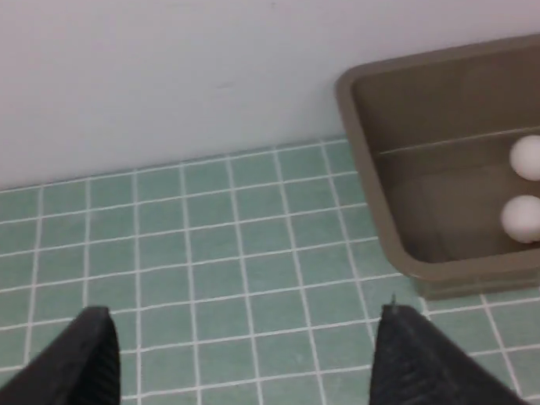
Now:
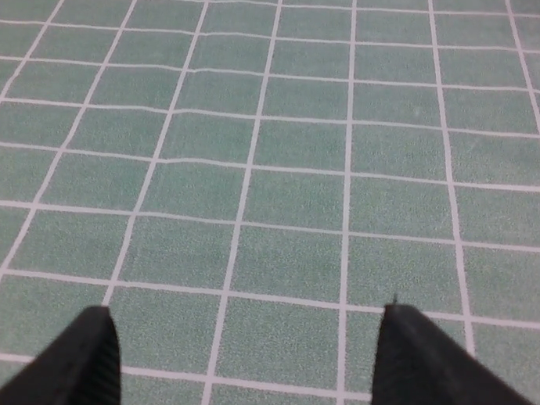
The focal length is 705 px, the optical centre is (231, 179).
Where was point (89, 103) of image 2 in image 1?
hidden
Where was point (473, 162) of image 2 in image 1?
[336, 400]
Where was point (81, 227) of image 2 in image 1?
out of view
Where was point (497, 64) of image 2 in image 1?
[342, 298]
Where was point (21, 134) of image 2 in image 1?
out of view
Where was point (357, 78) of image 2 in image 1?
[253, 334]
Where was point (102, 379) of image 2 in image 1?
on the gripper
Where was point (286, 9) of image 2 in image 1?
[193, 269]
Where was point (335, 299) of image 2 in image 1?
out of view
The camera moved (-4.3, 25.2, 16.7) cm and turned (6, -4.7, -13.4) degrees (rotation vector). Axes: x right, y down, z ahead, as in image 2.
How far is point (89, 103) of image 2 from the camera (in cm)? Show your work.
In image 1: hidden, so can't triangulate
Estimated depth ≈ 38.7 cm
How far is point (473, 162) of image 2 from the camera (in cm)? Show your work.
In image 1: (336, 400)
Lens distortion: small
Without the rotation = (336, 400) rotated by (-6, 4.7, 13.4) degrees = (335, 514)
Disparity in y = 514 - 162 = 352 px
Pixels from centre = 514 - 179 = 335 px
Depth = (focal length * move down - pixels from centre * move ahead) / disparity = (705 * 25.2 - 335 * 16.7) / 352 = (17766 - 5594.5) / 352 = 12171.5 / 352 = 34.6 cm
